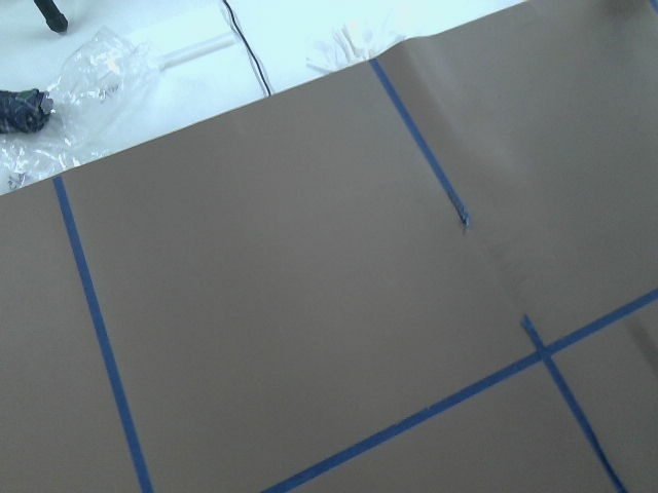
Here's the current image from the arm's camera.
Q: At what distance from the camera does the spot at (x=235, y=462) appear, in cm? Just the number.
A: 45.2
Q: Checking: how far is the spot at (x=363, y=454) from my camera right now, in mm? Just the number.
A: 460
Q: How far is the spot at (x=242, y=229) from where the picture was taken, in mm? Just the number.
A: 533
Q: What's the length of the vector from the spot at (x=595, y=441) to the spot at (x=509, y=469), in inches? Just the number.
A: 3.7
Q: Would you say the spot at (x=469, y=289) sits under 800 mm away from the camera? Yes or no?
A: yes
